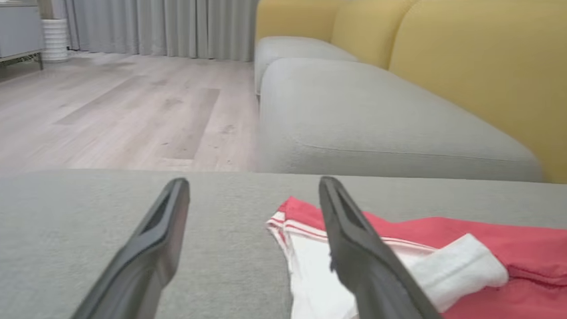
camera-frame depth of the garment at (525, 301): 240mm
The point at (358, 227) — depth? 85mm
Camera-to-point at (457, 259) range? 222mm
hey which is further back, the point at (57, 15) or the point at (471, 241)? the point at (57, 15)
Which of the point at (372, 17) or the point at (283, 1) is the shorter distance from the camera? the point at (372, 17)
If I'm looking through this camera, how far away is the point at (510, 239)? 291mm
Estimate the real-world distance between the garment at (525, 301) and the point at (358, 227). 232mm
